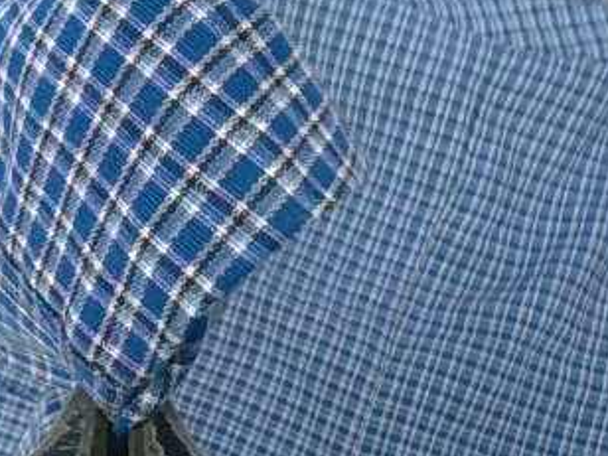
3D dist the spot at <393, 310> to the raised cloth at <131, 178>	0.268 m.
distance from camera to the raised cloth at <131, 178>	0.108 m.
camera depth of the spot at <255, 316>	0.364 m.
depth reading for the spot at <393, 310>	0.366 m.
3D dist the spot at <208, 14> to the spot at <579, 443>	0.294 m.
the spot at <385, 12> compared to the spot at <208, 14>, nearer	The spot at <208, 14>.
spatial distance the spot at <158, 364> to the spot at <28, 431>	0.263 m.
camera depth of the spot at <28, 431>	0.343 m.
